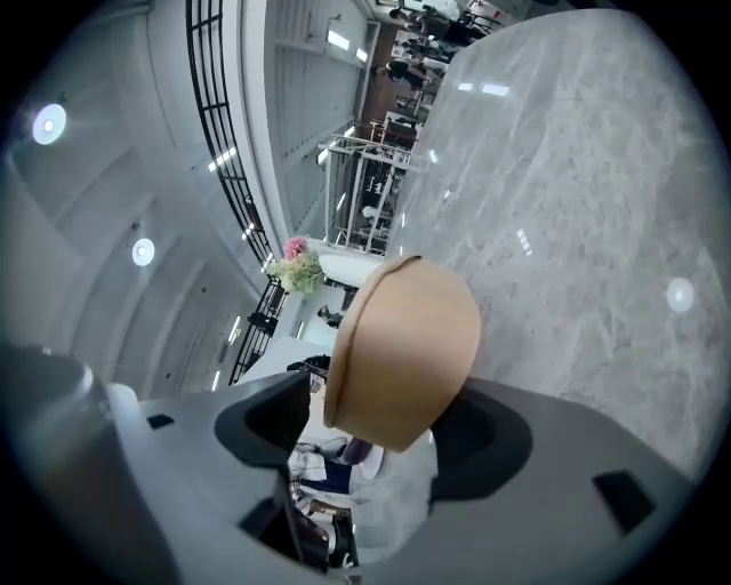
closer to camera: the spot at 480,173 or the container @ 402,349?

The container @ 402,349

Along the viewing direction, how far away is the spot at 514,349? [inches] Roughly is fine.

4 inches

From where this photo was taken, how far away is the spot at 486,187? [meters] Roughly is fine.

0.15 meters

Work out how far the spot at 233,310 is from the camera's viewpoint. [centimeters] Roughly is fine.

633 centimeters

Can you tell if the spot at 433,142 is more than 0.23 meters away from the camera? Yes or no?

Yes

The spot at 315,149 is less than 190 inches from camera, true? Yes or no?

Yes

